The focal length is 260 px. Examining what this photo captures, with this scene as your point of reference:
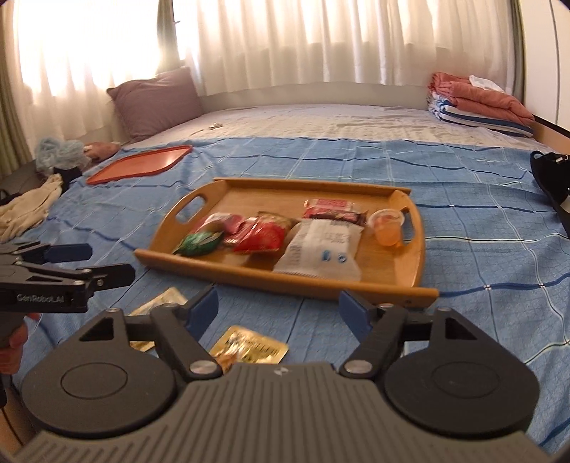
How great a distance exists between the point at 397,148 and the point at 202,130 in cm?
87.9

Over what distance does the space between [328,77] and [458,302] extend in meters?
1.52

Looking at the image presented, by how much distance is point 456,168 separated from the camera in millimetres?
535

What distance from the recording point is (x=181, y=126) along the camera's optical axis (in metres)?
1.41

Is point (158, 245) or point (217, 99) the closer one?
point (158, 245)

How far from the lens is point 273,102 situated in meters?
1.60

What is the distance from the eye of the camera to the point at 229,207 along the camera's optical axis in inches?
17.67

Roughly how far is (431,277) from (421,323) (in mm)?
235

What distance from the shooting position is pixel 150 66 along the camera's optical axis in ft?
4.53

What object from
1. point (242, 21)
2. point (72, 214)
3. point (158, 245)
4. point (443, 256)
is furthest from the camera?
point (242, 21)

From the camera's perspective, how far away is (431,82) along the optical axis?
4.049 ft

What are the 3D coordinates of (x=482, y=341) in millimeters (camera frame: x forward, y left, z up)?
(56, -59, -34)

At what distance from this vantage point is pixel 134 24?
1134mm

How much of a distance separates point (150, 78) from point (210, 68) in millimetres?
422

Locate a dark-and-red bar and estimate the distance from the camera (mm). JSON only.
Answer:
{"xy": [333, 210], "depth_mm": 379}

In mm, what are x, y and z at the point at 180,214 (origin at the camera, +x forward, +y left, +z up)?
(433, 175, 21)

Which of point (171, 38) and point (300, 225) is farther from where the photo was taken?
point (171, 38)

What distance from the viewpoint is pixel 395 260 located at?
297 millimetres
